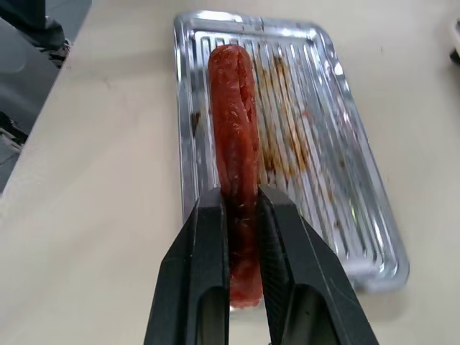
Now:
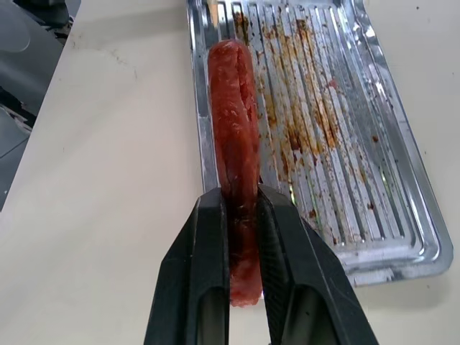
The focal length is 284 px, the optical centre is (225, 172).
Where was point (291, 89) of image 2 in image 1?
[267, 117]
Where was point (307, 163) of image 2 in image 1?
[280, 185]
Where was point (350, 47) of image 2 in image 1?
[321, 83]
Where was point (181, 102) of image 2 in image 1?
[166, 126]
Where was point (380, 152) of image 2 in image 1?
[346, 175]
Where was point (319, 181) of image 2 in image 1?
hidden
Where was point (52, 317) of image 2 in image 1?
[31, 325]
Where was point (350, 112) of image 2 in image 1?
[320, 140]
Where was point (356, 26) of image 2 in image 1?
[327, 64]
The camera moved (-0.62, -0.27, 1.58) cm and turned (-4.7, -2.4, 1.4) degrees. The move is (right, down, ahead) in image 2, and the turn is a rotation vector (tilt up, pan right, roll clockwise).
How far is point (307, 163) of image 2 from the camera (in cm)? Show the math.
In image 1: (280, 185)
Lens distortion: small
Corrected for the turn = (280, 185) rotated by (4.7, 2.4, -1.4) degrees = (292, 160)
Disparity in x = 292 − 307 = -15 px
Pixels from centre = 292 − 225 = 67 px
Depth = (focal length × move right − pixels from centre × move ahead) / disparity = (284 × (-0.62) − 67 × 1.58) / (-15) = (-176.08 − 105.86) / (-15) = -281.94 / (-15) = 18.8 cm
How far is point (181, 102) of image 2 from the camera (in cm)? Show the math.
In image 1: (166, 126)
Lens distortion: small
Corrected for the turn = (166, 126) rotated by (4.7, 2.4, -1.4) degrees = (176, 104)
Disparity in x = 176 − 181 = -5 px, too small to triangulate
Depth ≈ 18.8 cm
